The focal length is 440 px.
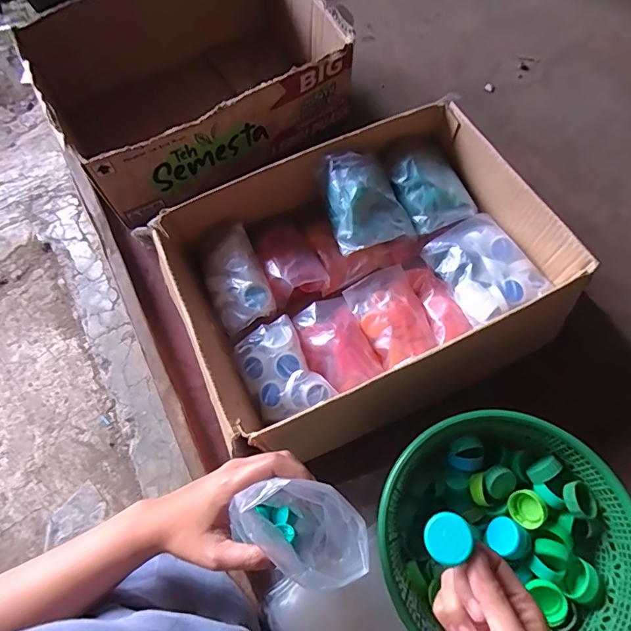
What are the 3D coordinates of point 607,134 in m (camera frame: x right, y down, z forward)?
(0.405, -0.251, 0.608)

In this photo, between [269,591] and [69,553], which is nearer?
[69,553]

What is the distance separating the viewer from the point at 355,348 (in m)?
0.46

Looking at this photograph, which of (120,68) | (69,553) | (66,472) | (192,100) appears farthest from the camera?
(66,472)

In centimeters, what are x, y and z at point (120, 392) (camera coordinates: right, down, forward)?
(-56.1, 22.2, 126.2)

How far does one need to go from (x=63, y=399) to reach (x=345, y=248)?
1158mm

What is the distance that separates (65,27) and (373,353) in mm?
560

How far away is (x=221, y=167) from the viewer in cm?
58.4

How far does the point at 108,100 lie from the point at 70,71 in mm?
74

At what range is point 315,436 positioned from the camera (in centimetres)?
41.9

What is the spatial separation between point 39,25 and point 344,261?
19.23 inches

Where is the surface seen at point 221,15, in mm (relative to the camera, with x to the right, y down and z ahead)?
(-146, -463, 678)

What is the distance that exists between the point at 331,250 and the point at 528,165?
0.991 feet

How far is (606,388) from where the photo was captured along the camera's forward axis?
0.48m

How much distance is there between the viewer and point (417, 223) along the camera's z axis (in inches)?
19.42

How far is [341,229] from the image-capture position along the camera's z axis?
1.571 ft

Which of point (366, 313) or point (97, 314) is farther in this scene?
point (97, 314)

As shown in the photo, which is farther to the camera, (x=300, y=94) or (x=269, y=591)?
(x=300, y=94)

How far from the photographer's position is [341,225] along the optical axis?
479 millimetres

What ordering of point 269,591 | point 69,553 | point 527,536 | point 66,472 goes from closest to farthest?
point 69,553
point 527,536
point 269,591
point 66,472

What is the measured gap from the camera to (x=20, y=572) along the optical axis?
329mm

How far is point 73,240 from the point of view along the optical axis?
1.44m

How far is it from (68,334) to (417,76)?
1.23m
